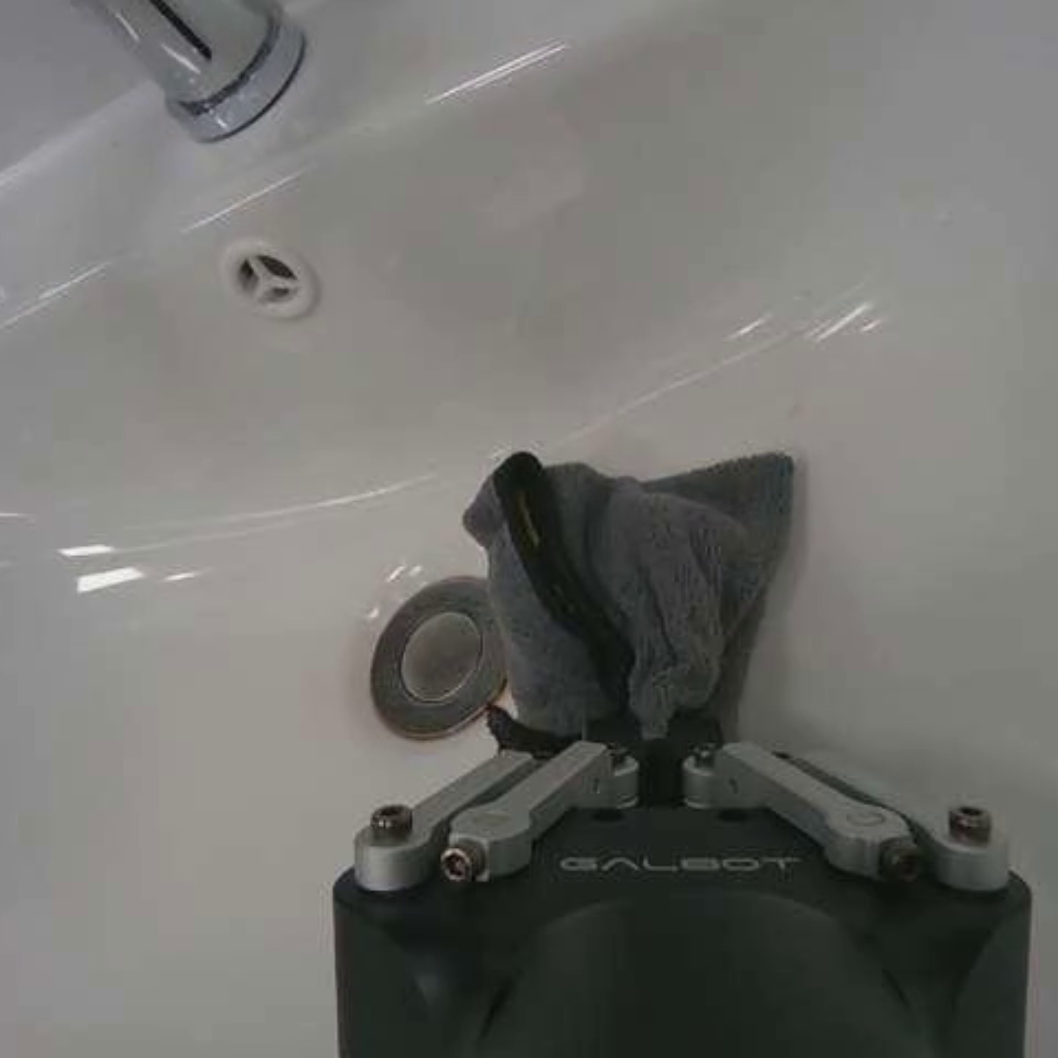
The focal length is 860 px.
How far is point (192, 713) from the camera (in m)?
0.33
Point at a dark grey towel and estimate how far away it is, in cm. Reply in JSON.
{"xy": [673, 556], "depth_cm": 21.0}
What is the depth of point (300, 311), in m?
0.27
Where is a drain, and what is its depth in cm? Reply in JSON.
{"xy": [261, 274], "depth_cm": 25.9}
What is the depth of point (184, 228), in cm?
25.5
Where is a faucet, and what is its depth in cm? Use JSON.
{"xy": [223, 56], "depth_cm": 25.0}
